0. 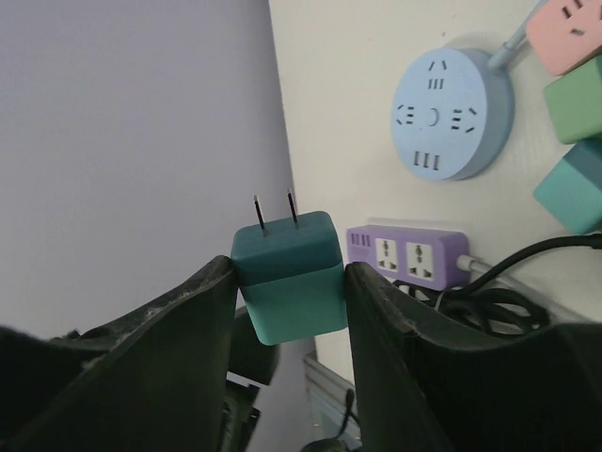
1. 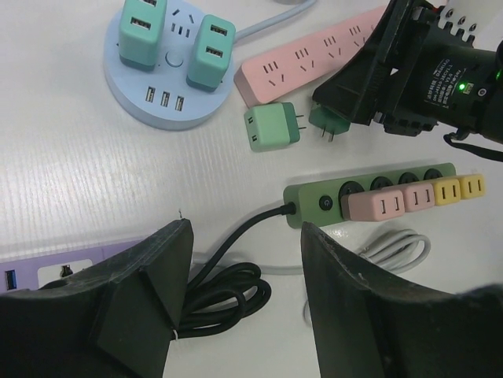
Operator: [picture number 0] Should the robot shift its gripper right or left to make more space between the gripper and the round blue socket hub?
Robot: left
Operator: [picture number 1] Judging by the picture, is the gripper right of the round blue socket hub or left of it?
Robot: right
